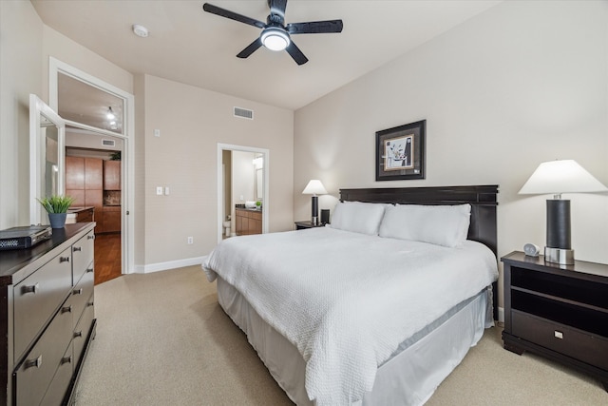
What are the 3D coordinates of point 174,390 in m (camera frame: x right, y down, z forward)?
(-0.82, 1.19, 1.57)

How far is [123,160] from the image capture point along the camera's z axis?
3760 millimetres

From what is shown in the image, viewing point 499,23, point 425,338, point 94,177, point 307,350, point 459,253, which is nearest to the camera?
point 307,350

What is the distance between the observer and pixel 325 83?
4.00 meters

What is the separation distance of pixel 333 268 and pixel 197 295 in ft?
7.17

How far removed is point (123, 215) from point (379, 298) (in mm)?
4046

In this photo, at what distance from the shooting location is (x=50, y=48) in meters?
2.74

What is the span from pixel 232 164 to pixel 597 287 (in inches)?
271

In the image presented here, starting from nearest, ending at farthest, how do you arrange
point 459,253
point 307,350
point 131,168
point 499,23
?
point 307,350
point 459,253
point 499,23
point 131,168

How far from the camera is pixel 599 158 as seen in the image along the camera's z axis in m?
1.88

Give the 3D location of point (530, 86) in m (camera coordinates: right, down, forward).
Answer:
(2.02, -1.04, 2.21)

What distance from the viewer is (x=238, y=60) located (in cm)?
332

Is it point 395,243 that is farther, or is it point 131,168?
point 131,168

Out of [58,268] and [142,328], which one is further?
[142,328]

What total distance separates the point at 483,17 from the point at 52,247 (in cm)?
386

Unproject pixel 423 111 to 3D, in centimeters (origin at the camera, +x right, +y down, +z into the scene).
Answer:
(144, -111, 301)

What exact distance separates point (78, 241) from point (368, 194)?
3.20 m

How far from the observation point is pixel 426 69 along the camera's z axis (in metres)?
2.96

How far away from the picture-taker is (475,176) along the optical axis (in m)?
2.58

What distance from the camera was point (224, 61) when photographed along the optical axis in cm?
335

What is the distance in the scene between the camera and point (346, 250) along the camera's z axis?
2.06 metres

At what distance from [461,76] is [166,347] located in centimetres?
382
